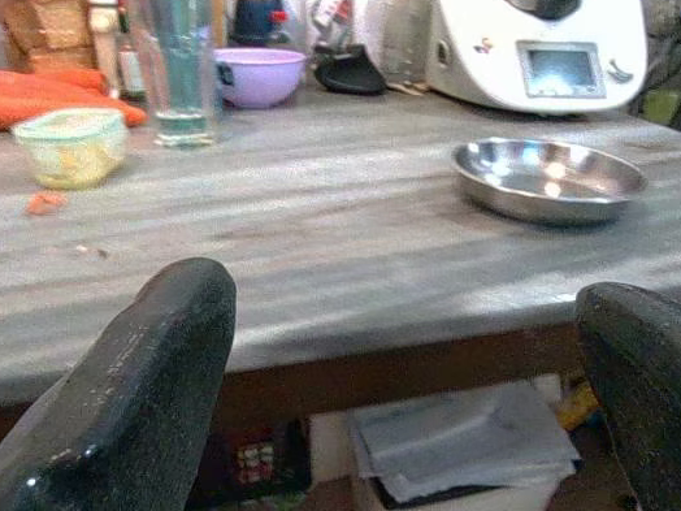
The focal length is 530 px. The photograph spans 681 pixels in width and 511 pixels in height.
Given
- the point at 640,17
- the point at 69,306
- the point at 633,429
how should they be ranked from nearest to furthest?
the point at 633,429 → the point at 69,306 → the point at 640,17

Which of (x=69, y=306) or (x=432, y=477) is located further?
(x=432, y=477)

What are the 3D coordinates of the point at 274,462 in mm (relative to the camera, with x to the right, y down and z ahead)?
(-122, 389, 984)

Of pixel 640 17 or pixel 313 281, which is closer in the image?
pixel 313 281

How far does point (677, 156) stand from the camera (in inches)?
22.11

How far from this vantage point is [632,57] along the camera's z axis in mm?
703

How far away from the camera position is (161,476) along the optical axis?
7.0cm

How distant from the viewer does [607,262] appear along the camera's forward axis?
0.339 m

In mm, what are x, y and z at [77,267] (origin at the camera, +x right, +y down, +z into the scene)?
(-159, 7, 326)

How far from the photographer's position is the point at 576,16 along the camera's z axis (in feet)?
2.337

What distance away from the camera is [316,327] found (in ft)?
0.893

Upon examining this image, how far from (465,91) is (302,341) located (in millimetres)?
558

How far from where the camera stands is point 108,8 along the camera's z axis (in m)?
0.702

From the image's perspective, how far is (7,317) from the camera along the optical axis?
27.9 centimetres

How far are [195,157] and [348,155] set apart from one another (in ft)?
0.490

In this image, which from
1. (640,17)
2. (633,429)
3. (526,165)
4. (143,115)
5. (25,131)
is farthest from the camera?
(640,17)

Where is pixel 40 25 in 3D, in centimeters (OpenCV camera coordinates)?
(-38.1, -29.4, 69.0)

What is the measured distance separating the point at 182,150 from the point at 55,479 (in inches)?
20.39

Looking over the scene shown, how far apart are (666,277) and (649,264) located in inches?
0.63

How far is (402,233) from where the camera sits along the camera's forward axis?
372mm

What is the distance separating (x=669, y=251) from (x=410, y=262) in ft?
0.619

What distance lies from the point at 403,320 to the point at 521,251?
0.395 feet

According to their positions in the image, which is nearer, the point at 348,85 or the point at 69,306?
the point at 69,306
